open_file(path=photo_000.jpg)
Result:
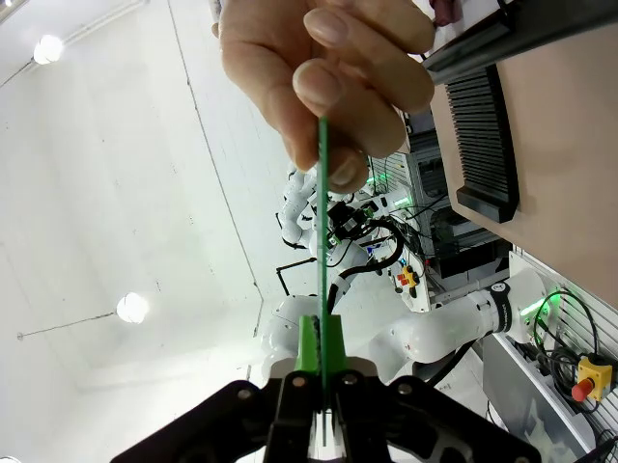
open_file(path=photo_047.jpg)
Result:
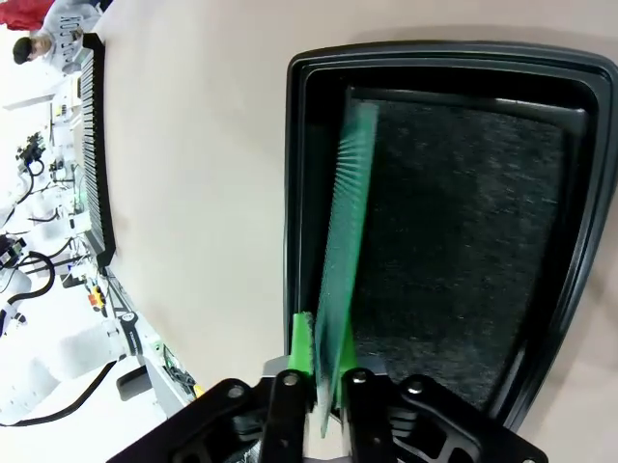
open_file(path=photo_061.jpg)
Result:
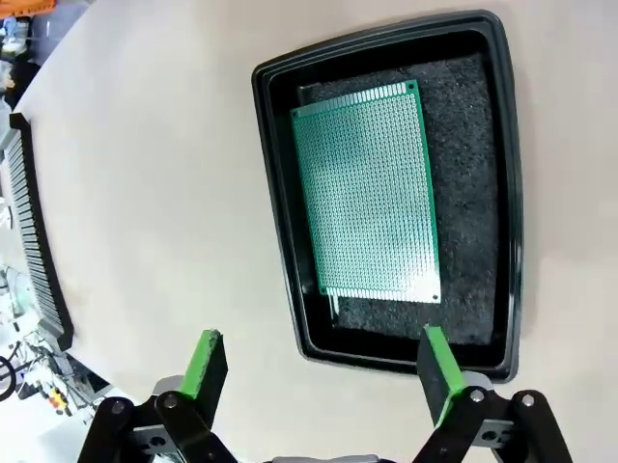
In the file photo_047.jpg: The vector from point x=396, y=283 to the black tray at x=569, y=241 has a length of 0.08 m.
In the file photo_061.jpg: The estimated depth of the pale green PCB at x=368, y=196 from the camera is 0.19 m.
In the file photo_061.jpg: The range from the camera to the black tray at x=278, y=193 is 0.20 m.
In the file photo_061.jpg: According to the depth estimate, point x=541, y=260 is 0.16 m from the camera.
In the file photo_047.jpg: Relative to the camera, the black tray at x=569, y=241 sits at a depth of 0.10 m.
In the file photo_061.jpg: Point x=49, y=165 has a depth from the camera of 0.45 m.
